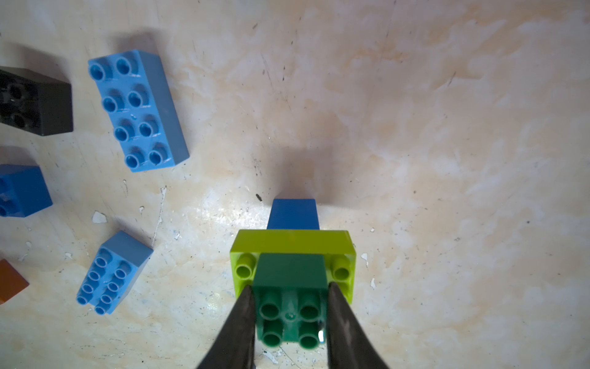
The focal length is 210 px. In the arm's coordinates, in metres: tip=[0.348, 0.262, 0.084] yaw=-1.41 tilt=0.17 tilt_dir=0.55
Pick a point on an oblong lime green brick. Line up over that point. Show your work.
Oblong lime green brick: pixel (292, 243)
Where the gripper would land: (289, 296)
Gap right in the image ≈ 0.000 m
Gap up in the image ≈ 0.020 m
Image right, in the arm's axes = (cos(yaw), sin(yaw)) = (cos(-1.41), sin(-1.41)) = (0.160, -0.987)
Image up, in the arm's axes = (-sin(yaw), cos(yaw)) = (0.987, 0.160)
Move = gap right · image right + gap up · image up = 0.000 · (0.160, -0.987) + 0.020 · (0.987, 0.160) = (0.020, 0.003) m
Goal = tip + move = (0.348, 0.262) + (0.020, 0.003) = (0.368, 0.265) m
Distance to move = √(0.020² + 0.003²) = 0.02022 m
Already lined up (within 0.02 m)? 0.02022 ≥ 0.02, so no
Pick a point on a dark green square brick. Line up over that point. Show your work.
Dark green square brick: pixel (291, 271)
Where the gripper would land: (289, 296)
Gap right in the image ≈ 0.001 m
Gap up in the image ≈ 0.017 m
Image right, in the arm's axes = (cos(yaw), sin(yaw)) = (cos(-1.41), sin(-1.41)) = (0.160, -0.987)
Image up, in the arm's axes = (-sin(yaw), cos(yaw)) = (0.987, 0.160)
Move = gap right · image right + gap up · image up = 0.001 · (0.160, -0.987) + 0.017 · (0.987, 0.160) = (0.017, 0.002) m
Goal = tip + move = (0.348, 0.262) + (0.017, 0.002) = (0.365, 0.264) m
Distance to move = √(0.017² + 0.002²) = 0.017 m
Already lined up (within 0.02 m)? 0.017 < 0.02, so yes
